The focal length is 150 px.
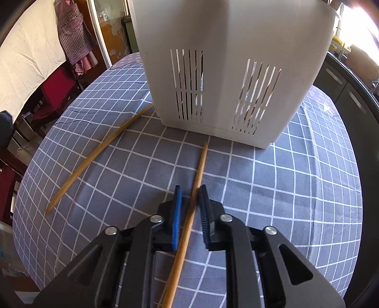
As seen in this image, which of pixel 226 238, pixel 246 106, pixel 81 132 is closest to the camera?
pixel 226 238

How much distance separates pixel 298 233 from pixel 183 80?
7.02 inches

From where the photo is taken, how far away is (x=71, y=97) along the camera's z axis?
0.931m

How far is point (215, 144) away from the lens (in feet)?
0.507

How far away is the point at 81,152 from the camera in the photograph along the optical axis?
15.9 centimetres

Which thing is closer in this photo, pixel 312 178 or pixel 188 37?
pixel 188 37

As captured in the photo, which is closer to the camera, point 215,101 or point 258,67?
point 258,67

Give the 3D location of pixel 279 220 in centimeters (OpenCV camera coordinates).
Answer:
(8.7, 6.2, 11.0)

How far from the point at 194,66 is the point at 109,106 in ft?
0.568

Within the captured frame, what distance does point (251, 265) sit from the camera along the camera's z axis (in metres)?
0.043

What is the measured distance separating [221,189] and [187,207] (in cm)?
3.5

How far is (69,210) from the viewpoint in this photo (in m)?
0.119

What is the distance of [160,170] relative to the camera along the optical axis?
0.142 m

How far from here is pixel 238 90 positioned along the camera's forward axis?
97 millimetres

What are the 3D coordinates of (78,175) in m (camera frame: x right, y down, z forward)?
(-0.136, 0.024, 0.141)

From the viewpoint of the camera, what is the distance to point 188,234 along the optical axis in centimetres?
11.0

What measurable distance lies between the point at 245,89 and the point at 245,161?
2.98 inches
